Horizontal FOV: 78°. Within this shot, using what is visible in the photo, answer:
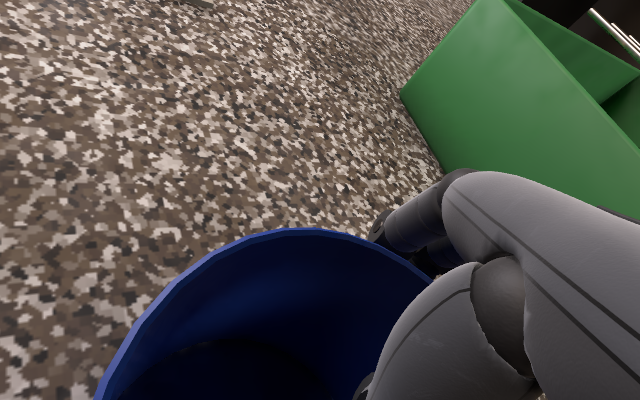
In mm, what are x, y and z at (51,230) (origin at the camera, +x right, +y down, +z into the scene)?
(-119, 14, 177)

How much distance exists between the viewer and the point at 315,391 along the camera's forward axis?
7.51 inches

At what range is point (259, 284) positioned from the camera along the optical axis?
142 mm

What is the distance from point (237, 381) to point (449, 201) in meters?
0.123

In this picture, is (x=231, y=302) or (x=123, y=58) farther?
(x=123, y=58)

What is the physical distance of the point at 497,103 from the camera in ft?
1.108

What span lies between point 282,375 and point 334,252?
0.087 m

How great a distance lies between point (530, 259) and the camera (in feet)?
0.250

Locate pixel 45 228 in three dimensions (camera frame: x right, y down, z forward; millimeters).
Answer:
(-121, 13, 176)

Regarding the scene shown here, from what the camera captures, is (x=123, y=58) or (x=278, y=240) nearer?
(x=278, y=240)

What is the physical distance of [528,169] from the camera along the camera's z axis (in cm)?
31.8

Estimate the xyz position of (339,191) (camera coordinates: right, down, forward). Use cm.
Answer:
(1.4, -0.6, 29.2)

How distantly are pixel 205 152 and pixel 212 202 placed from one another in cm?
3.8

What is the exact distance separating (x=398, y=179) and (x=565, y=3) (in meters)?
1.297

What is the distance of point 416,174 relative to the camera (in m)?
0.359

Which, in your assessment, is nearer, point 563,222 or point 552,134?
point 563,222

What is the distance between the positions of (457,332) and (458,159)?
1.023 ft

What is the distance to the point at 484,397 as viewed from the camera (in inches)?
3.10

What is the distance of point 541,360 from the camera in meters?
0.066

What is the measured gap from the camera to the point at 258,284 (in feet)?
0.465

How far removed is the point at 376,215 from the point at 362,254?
0.541ft

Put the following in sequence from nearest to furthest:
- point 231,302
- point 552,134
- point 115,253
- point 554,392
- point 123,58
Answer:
point 554,392, point 231,302, point 115,253, point 123,58, point 552,134

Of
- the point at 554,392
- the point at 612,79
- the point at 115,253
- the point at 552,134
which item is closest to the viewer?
the point at 554,392
